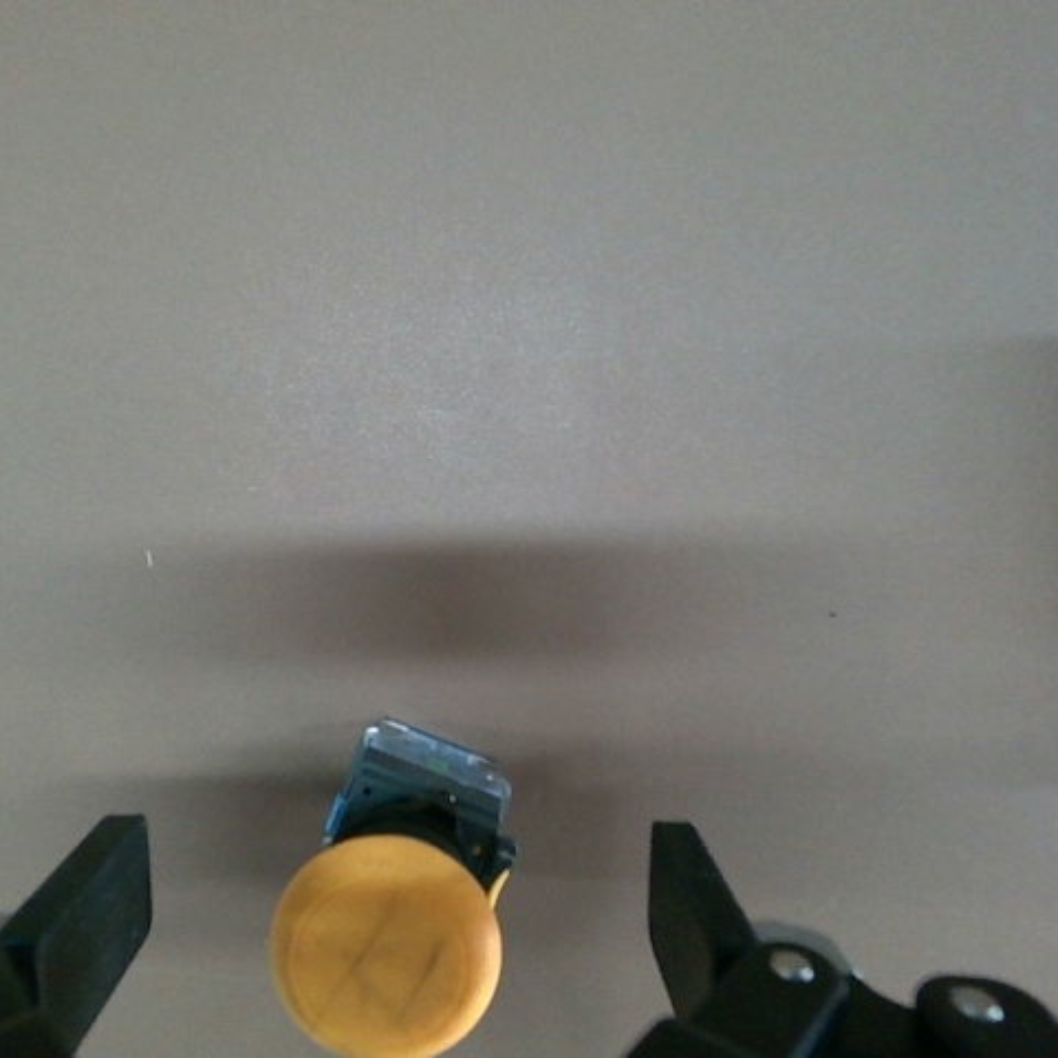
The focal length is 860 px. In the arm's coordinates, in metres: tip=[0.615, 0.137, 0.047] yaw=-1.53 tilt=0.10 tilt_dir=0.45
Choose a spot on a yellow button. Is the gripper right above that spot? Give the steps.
Yellow button: pixel (386, 942)
Spot straight below the gripper: (407, 842)
Gap right in the image ~ -0.001 m
Gap up in the image ~ -0.006 m
Image right, in the arm's axes = (cos(yaw), sin(yaw)) = (cos(-1.53), sin(-1.53)) = (0.041, -0.999)
Image up, in the arm's axes = (-sin(yaw), cos(yaw)) = (0.999, 0.041)
Move = gap right * image right + gap up * image up = -0.001 * (0.041, -0.999) + (-0.006) * (0.999, 0.041) = (-0.006, 0.001) m
Target = tip + move = (0.615, 0.137) + (-0.006, 0.001) = (0.609, 0.138) m
Length of the move = sqrt((-0.006)**2 + 0.001**2) = 0.006 m
Lined up (within 0.02 m)? 0.006 < 0.02, so yes
